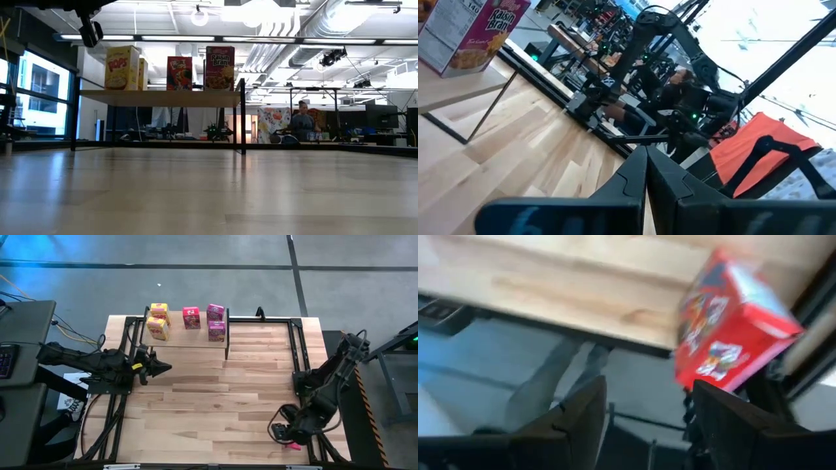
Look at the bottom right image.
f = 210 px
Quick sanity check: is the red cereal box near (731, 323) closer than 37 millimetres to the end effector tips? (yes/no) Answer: no
